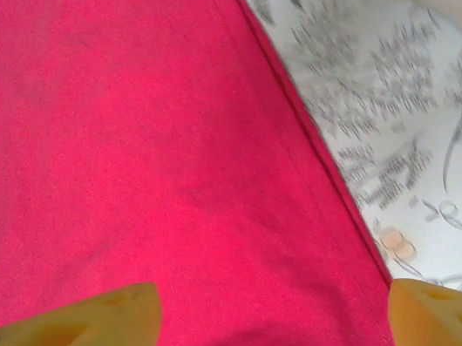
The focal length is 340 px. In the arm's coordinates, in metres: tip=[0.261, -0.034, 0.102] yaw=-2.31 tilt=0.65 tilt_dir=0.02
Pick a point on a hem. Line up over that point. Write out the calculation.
Hem: at (336, 196)
Where the gripper would land: (354, 237)
Gap right in the image ≈ -0.008 m
Gap up in the image ≈ 0.021 m
Image right, in the arm's axes = (cos(yaw), sin(yaw)) = (cos(-2.31), sin(-2.31)) = (-0.674, -0.739)
Image up, in the arm's axes = (-sin(yaw), cos(yaw)) = (0.739, -0.674)
Move = gap right * image right + gap up * image up = -0.008 * (-0.674, -0.739) + 0.021 * (0.739, -0.674) = (0.021, -0.008) m
Target = tip + move = (0.261, -0.034) + (0.021, -0.008) = (0.282, -0.042) m
Length of the move = sqrt(0.021^2 + (-0.008)^2) = 0.022 m
Already lined up (within 0.02 m)? 0.022 >= 0.02, so no
